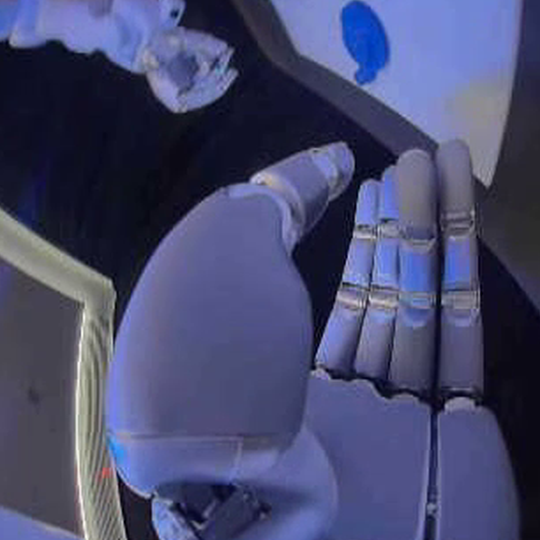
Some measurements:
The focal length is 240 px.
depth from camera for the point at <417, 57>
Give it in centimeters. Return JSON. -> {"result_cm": 13.1}
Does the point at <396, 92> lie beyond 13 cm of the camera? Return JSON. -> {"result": true}
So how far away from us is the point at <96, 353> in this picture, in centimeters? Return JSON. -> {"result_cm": 131.9}
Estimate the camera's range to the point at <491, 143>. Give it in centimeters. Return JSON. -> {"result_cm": 11.4}
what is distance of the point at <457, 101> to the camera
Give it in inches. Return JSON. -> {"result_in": 4.8}
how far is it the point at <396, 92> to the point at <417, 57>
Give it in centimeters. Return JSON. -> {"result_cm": 5.8}
